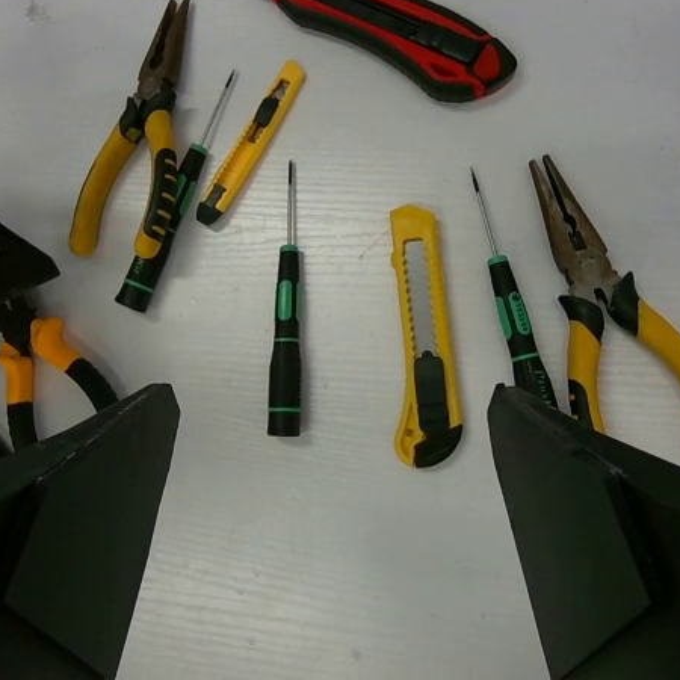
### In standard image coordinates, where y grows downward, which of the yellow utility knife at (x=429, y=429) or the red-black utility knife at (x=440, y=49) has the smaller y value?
the red-black utility knife

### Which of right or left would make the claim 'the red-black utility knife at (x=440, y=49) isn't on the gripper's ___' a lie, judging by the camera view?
right

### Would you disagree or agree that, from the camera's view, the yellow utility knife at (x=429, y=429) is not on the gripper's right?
disagree

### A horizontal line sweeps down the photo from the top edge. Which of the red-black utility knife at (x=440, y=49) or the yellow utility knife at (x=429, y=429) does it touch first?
the red-black utility knife

